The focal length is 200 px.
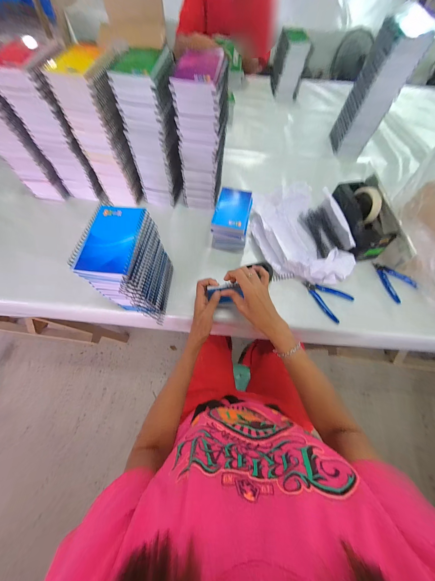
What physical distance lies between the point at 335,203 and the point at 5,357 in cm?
165.1

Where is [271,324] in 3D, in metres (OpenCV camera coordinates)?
(0.102, 0.064, 0.377)

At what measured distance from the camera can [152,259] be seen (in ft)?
1.268

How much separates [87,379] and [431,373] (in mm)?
1766

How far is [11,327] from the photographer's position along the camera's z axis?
3.373 feet

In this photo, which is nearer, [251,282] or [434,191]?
[251,282]

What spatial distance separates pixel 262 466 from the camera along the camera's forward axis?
24.1 centimetres

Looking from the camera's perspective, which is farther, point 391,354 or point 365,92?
point 391,354

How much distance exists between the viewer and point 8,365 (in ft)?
3.477

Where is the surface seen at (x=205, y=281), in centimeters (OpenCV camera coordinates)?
(-2.4, -1.9, 41.9)

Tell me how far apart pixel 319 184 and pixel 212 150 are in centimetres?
43.1

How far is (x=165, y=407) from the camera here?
38.6cm

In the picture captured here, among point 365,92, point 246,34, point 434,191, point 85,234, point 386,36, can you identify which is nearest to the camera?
point 85,234

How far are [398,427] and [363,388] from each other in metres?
0.213

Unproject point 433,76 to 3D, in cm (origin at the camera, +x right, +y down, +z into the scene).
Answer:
(154.3, -152.2, 143.0)

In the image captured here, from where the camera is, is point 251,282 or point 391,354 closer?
point 251,282

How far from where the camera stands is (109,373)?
1095mm

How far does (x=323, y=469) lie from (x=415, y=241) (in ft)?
1.690

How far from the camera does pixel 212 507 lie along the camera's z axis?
7.55 inches

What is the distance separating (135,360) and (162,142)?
1082 mm

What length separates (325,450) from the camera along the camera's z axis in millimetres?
262

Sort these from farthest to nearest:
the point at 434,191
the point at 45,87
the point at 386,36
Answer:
the point at 386,36, the point at 434,191, the point at 45,87

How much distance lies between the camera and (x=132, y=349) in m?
1.171
